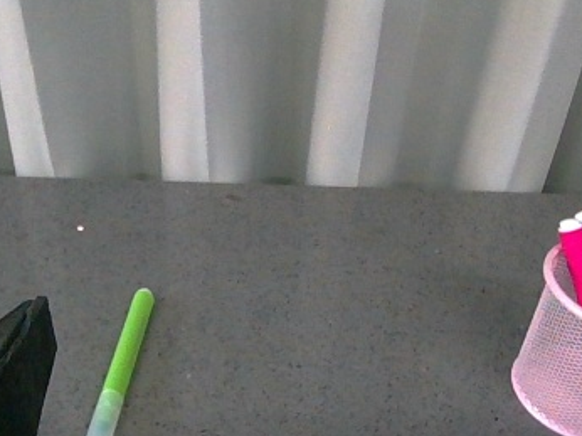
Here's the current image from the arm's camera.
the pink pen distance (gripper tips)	33.4 cm
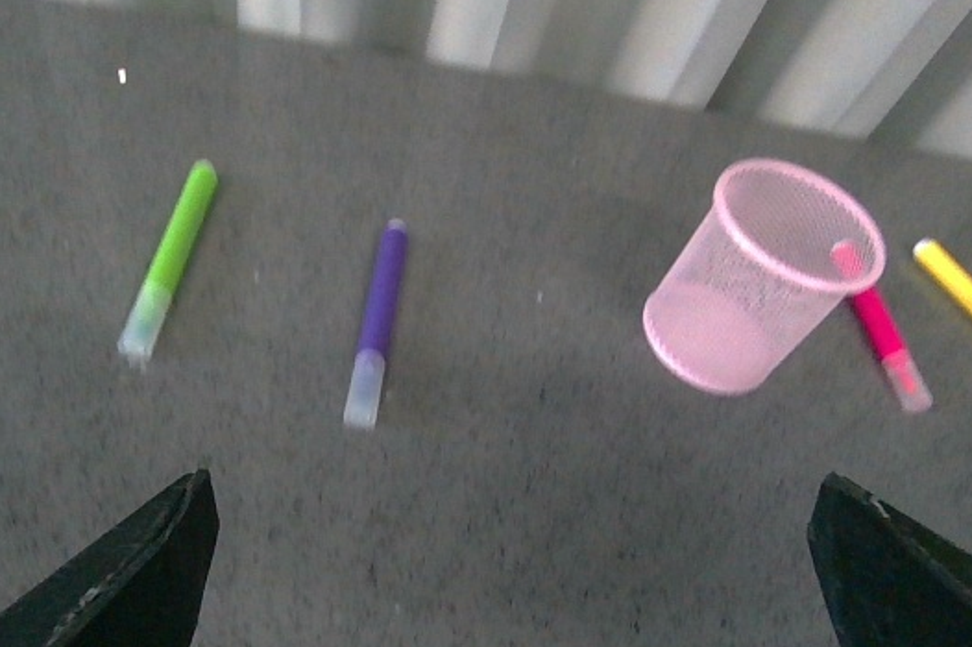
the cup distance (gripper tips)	29.0 cm
